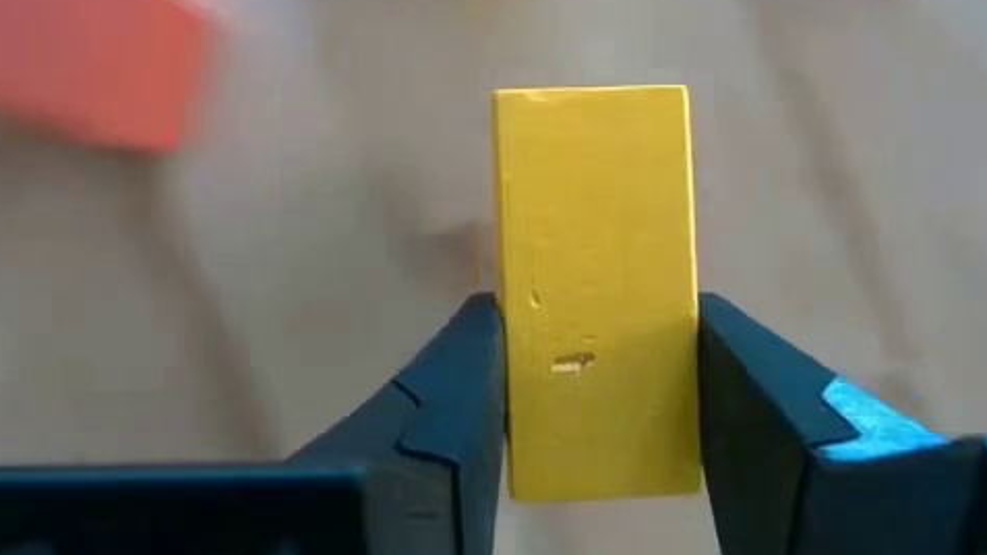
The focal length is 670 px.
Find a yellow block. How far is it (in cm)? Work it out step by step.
Pixel: (594, 284)
Endpoints: (591, 88), (606, 498)
Apparent size = √((606 - 591)² + (498 - 88)²) = 410 px
Real size ≈ 5.7 cm
Depth = focal length · real size / apparent size = 670 · 5.7 / 410 = 9.3 cm
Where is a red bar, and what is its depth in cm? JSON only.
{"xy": [19, 21], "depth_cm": 10.6}
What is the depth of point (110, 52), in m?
0.11
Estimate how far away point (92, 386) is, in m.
0.14
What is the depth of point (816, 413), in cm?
6.8
